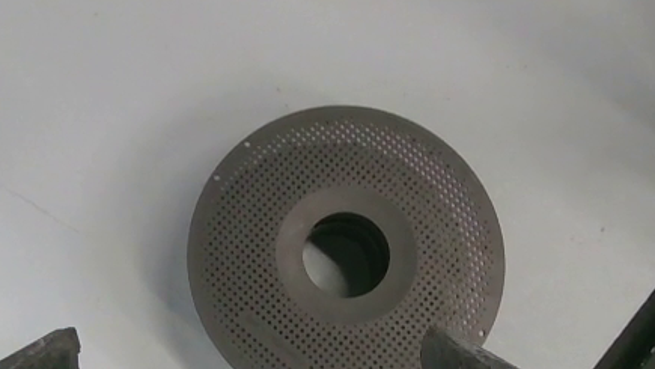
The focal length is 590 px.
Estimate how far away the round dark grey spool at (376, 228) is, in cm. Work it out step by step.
Physical size ≈ 19.6 cm
Edge pixels: (230, 364), (457, 154)
Apparent size = √((457 - 230)² + (364 - 154)²) = 309 px
Depth = focal length × physical size / apparent size = 590 × 19.6 / 309 = 37.4 cm
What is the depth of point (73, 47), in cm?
46.3
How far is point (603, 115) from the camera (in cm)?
45.5
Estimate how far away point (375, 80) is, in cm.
45.9
